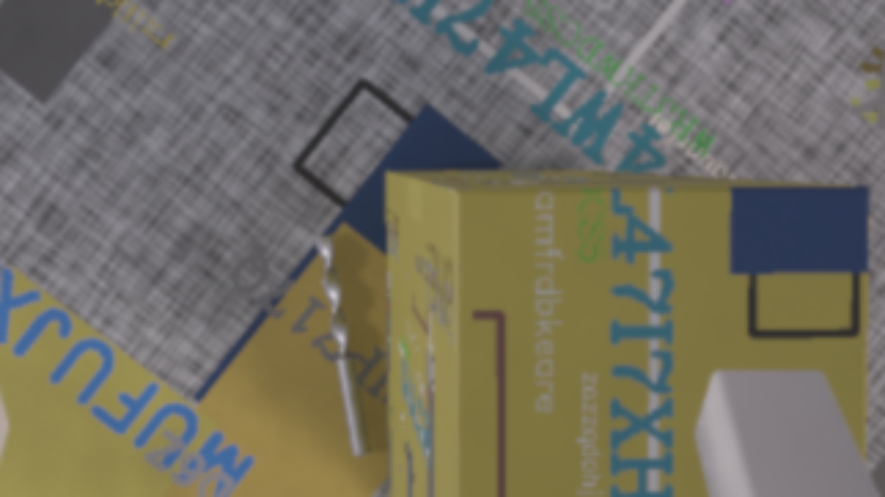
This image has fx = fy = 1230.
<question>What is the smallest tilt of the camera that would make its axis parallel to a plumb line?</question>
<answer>Approximately 7°.</answer>
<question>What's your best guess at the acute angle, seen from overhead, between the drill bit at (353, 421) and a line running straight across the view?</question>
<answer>Approximately 80°.</answer>
